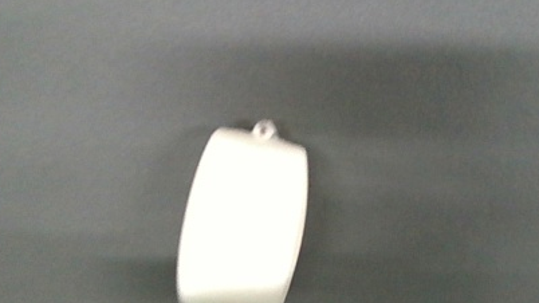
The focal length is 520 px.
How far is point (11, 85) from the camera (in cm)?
17.0
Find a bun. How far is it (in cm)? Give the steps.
Location: (244, 225)
Endpoints: (186, 208), (303, 231)
Size in pixels = sqrt((303 - 186)^2 + (231 - 208)^2) = 119 px
Actual size ≈ 3.6 cm
Depth = focal length * actual size / size in pixels = 520 * 3.6 / 119 = 15.7 cm
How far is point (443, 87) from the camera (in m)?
0.172
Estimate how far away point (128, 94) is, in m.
0.172
